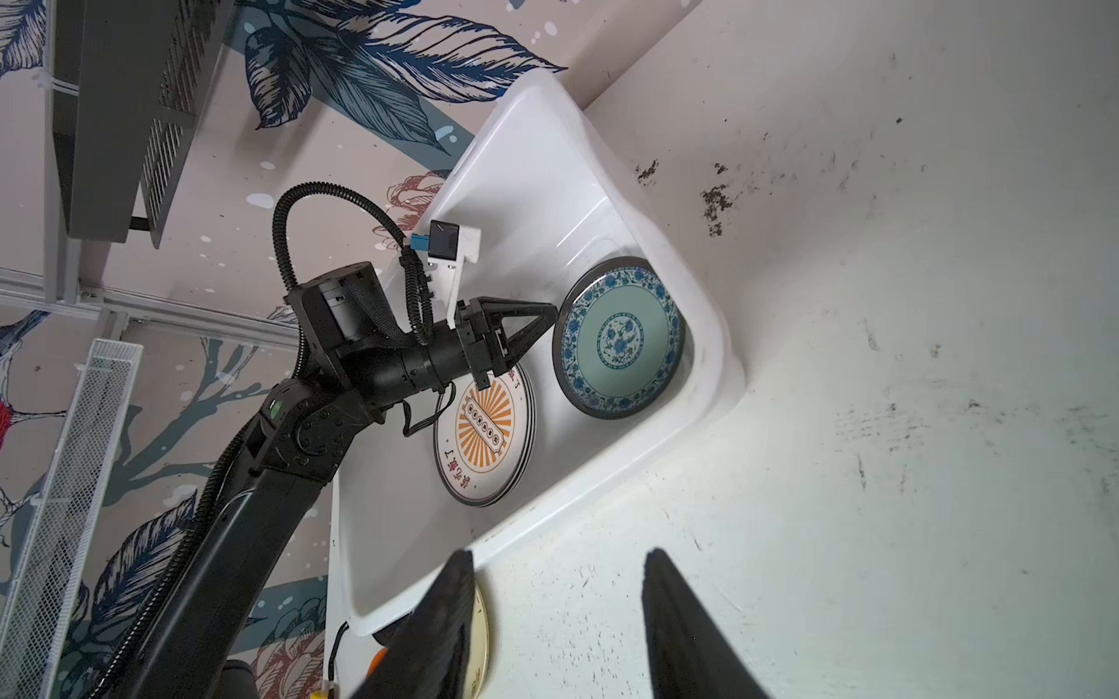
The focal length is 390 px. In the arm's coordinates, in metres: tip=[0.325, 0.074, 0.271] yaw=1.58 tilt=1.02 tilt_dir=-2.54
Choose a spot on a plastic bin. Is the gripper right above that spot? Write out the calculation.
Plastic bin: pixel (538, 185)
Where the gripper would land: (802, 509)
Error right in the picture ≈ -0.169 m
Error up in the picture ≈ 0.291 m
Picture right, in the arm's axes = (cos(yaw), sin(yaw)) = (cos(1.58), sin(1.58)) = (-0.009, 1.000)
Picture up, in the arm's axes = (-sin(yaw), cos(yaw)) = (-1.000, -0.009)
Move = error right * picture right + error up * picture up = -0.169 * (-0.009, 1.000) + 0.291 * (-1.000, -0.009) = (-0.289, -0.172) m
Goal = tip + move = (0.325, 0.074) + (-0.289, -0.172) = (0.036, -0.098) m
Length of the move = sqrt((-0.289)^2 + (-0.172)^2) = 0.336 m
Lined up (within 0.02 m)? 0.336 >= 0.02, so no
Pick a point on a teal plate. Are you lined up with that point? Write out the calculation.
Teal plate: pixel (619, 326)
Where the gripper would land: (802, 509)
Error right in the picture ≈ -0.130 m
Error up in the picture ≈ 0.156 m
Picture right, in the arm's axes = (cos(yaw), sin(yaw)) = (cos(1.58), sin(1.58)) = (-0.009, 1.000)
Picture up, in the arm's axes = (-sin(yaw), cos(yaw)) = (-1.000, -0.009)
Move = error right * picture right + error up * picture up = -0.130 * (-0.009, 1.000) + 0.156 * (-1.000, -0.009) = (-0.155, -0.131) m
Goal = tip + move = (0.325, 0.074) + (-0.155, -0.131) = (0.170, -0.057) m
Length of the move = sqrt((-0.155)^2 + (-0.131)^2) = 0.203 m
Lined up (within 0.02 m)? 0.203 >= 0.02, so no
